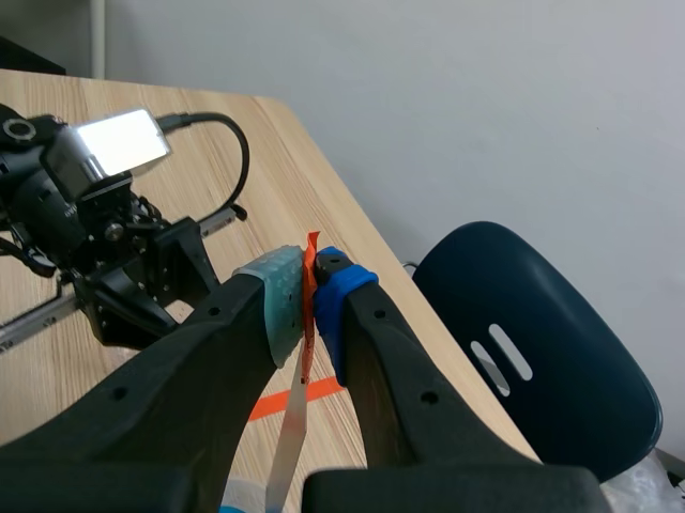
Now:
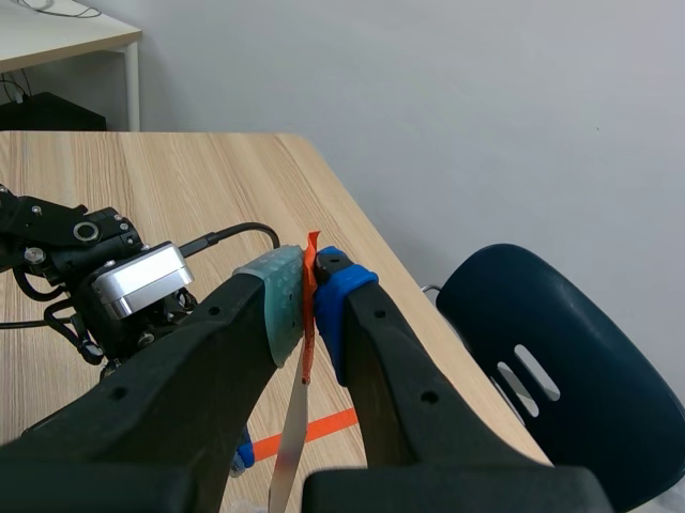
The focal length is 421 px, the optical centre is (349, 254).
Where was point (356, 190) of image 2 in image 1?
[334, 165]
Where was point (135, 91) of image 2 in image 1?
[100, 43]
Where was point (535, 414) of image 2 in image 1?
[507, 393]
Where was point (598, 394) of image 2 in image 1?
[570, 375]
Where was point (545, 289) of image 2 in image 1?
[523, 269]
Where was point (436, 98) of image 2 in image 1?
[421, 73]
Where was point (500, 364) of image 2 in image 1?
[473, 344]
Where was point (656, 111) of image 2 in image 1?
[638, 100]
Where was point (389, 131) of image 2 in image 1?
[371, 105]
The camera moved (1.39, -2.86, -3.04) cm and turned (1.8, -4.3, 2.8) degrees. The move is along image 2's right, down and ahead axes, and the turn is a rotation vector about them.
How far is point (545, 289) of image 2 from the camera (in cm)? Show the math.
In image 1: (523, 269)
Lens distortion: small
Corrected for the turn = (523, 269) rotated by (-1.8, 4.3, -2.8) degrees = (562, 273)
Disparity in x = 562 - 545 = 17 px
Pixels from centre = 562 - 349 = 213 px
Depth = (focal length * move right - pixels from centre * move ahead) / disparity = (421 * 1.39 - 213 * (-3.04)) / 17 = (585.19 - (-647.52)) / 17 = 1232.71 / 17 = 72.5 cm
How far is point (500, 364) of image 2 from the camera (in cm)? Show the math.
In image 1: (473, 344)
Lens distortion: small
Corrected for the turn = (473, 344) rotated by (-1.8, 4.3, -2.8) degrees = (514, 353)
Disparity in x = 514 - 500 = 14 px
Pixels from centre = 514 - 349 = 165 px
Depth = (focal length * move right - pixels from centre * move ahead) / disparity = (421 * 1.39 - 165 * (-3.04)) / 14 = (585.19 - (-501.6)) / 14 = 1086.79 / 14 = 77.6 cm
